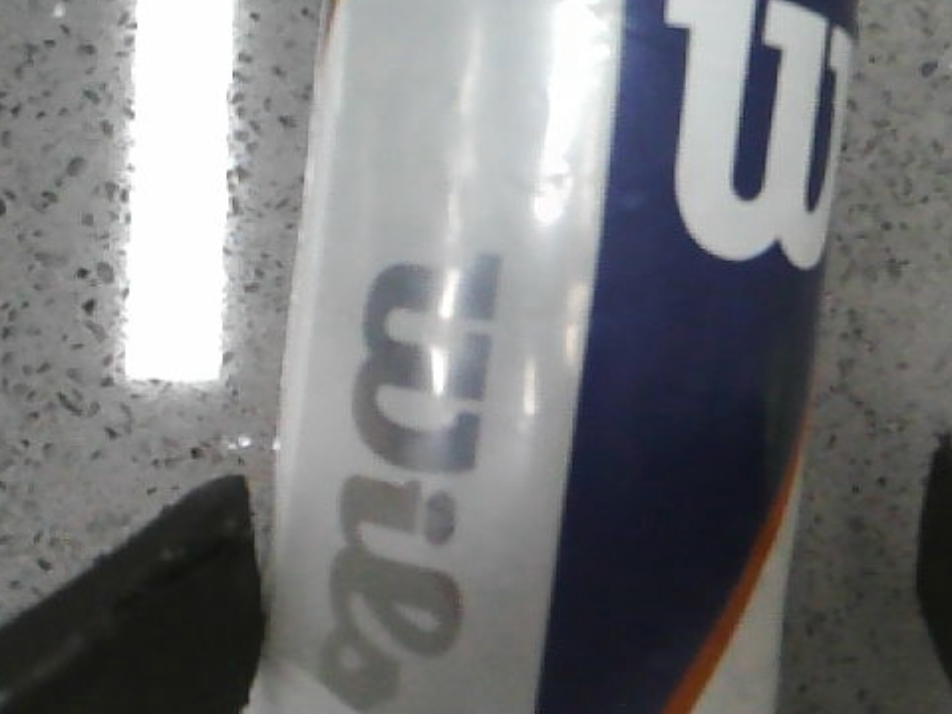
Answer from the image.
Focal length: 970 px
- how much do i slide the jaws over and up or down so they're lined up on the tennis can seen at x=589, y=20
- left by 1 mm, then up by 62 mm
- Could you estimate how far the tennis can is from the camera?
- 84 mm
